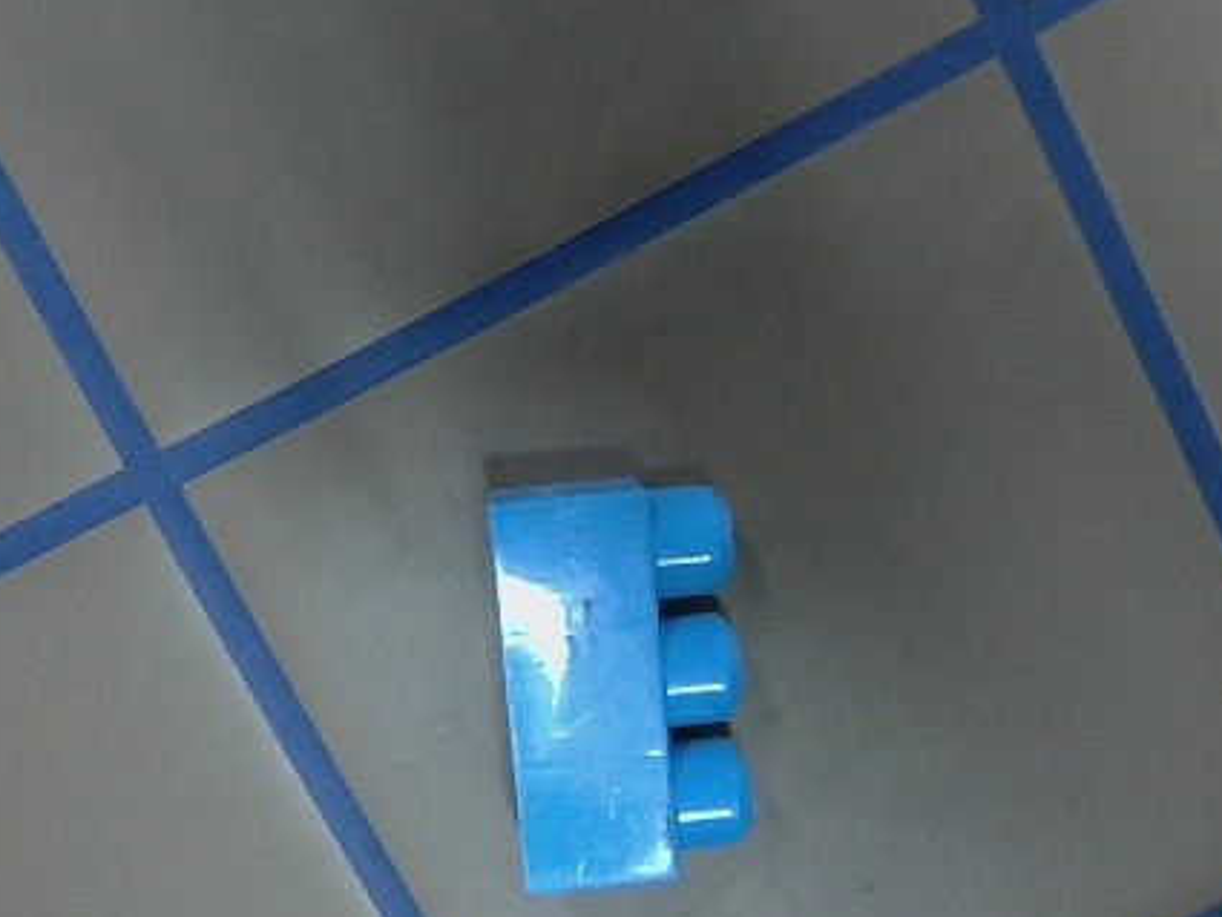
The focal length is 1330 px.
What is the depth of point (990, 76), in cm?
32.6
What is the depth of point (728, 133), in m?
0.325
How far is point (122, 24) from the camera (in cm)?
31.5
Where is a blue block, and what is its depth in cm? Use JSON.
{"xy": [605, 671], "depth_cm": 31.2}
